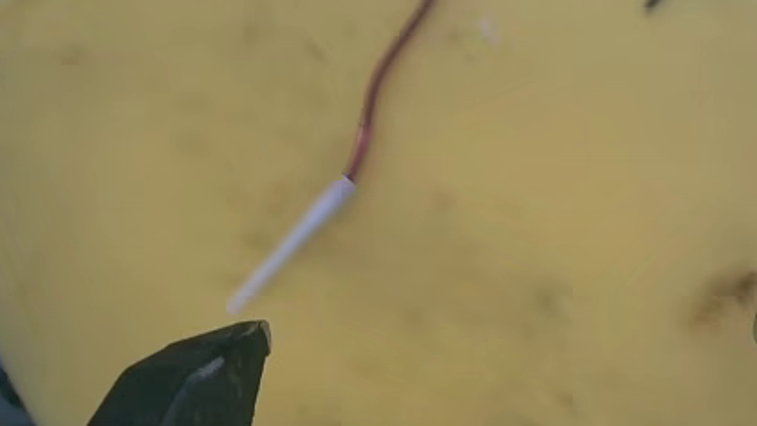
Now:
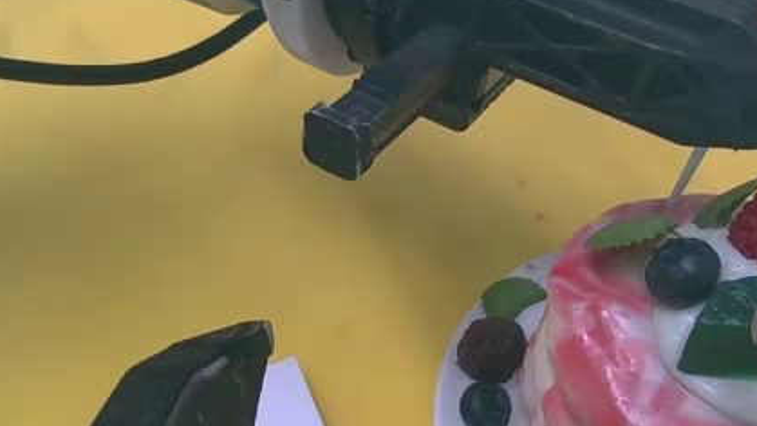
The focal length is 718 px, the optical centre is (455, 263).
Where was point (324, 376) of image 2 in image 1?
out of view
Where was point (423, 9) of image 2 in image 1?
out of view
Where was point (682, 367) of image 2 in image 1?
out of view
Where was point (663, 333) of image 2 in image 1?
out of view
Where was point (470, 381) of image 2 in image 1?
out of view
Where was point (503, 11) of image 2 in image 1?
out of view
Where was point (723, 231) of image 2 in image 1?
out of view
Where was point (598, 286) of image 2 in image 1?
out of view
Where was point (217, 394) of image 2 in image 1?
on the gripper
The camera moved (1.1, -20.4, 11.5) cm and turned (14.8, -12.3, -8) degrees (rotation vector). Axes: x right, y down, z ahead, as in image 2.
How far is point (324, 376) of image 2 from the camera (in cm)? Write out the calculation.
Match in image 1: out of view, so can't triangulate
Depth by eye ≈ 21.2 cm
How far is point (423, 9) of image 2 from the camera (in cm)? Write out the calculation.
Match in image 1: out of view, so can't triangulate
Depth by eye ≈ 15.3 cm
